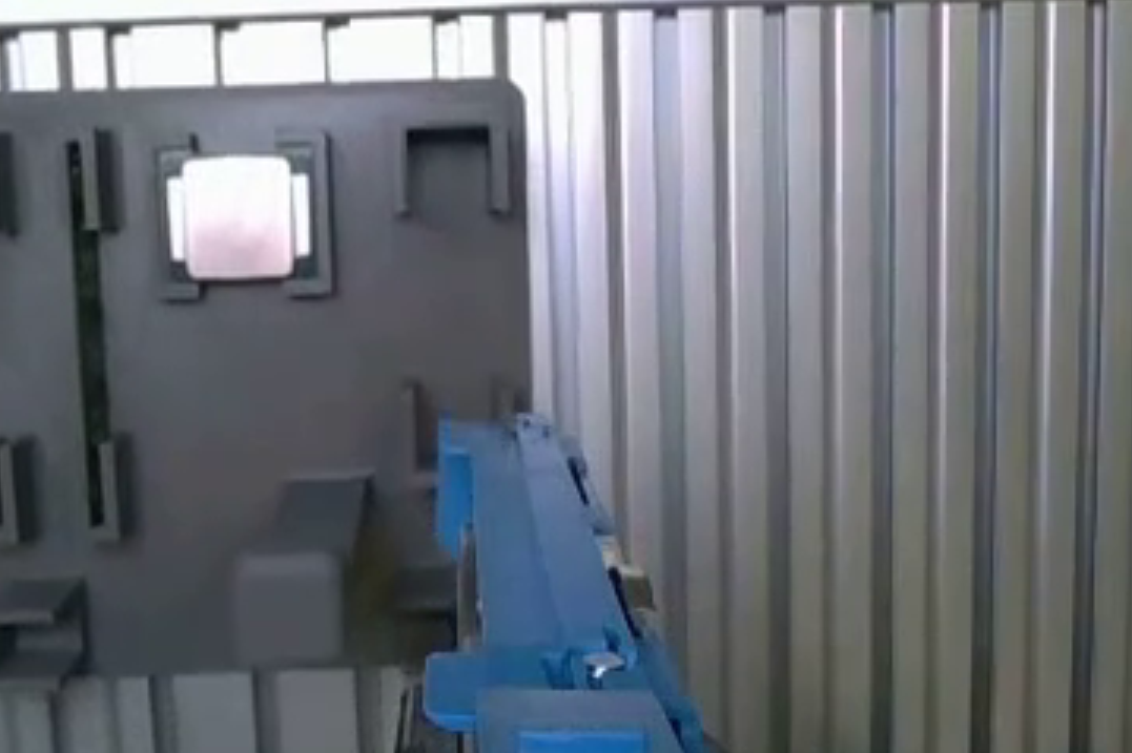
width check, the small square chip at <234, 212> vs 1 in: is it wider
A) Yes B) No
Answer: A
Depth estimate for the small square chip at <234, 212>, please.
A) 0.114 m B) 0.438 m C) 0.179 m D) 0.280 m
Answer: B
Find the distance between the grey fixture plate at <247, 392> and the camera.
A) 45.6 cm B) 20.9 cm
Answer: A
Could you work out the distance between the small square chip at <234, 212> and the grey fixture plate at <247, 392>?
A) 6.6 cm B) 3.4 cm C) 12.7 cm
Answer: A
